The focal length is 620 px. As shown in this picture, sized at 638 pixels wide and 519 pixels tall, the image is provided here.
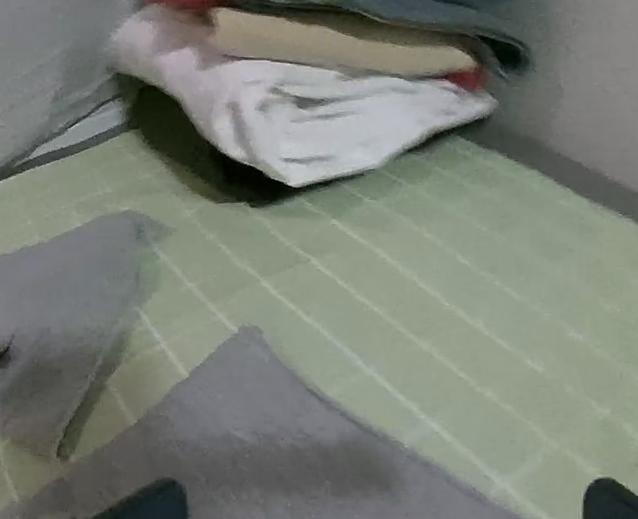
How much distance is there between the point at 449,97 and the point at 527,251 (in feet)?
0.484

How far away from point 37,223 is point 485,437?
38.5cm

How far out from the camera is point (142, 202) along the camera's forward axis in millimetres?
475

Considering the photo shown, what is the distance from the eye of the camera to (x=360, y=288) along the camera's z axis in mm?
359

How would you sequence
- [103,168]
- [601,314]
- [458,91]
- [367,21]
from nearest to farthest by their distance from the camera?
[601,314] → [367,21] → [458,91] → [103,168]

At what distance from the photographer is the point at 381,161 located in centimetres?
43.8

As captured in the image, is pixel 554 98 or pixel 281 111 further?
pixel 554 98

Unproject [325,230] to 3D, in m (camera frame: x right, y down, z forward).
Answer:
(0.004, -0.019, 0.414)

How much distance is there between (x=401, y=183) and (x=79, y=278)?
0.787 ft

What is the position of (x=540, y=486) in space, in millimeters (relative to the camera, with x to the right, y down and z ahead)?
(92, 94, 235)

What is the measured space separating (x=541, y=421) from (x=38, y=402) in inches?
10.18

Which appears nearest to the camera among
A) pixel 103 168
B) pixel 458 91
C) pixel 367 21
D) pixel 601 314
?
pixel 601 314

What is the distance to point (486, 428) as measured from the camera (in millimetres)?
264

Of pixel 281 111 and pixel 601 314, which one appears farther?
pixel 281 111

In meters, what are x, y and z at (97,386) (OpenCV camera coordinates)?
(-0.119, 0.064, 0.313)

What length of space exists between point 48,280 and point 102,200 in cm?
10.6

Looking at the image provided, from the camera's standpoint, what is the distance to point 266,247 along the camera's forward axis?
40.5 centimetres

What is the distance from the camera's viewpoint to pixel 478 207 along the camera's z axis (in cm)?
42.3

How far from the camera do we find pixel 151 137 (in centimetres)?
58.2

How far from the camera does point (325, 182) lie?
0.470 metres

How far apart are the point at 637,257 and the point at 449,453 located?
7.95 inches

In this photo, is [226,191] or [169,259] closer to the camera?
[169,259]

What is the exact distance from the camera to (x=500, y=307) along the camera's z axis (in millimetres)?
334
